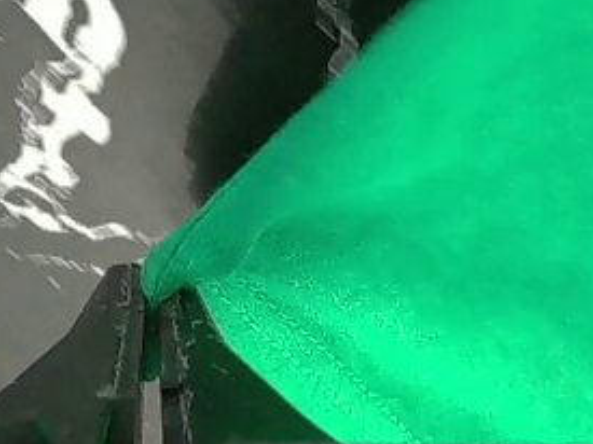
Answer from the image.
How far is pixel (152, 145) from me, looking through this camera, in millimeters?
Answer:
162 millimeters
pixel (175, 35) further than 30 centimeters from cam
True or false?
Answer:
False
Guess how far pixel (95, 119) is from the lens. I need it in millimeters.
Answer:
160 millimeters
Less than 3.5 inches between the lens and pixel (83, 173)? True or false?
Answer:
False
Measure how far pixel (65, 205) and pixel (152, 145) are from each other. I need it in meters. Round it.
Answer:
0.03 meters
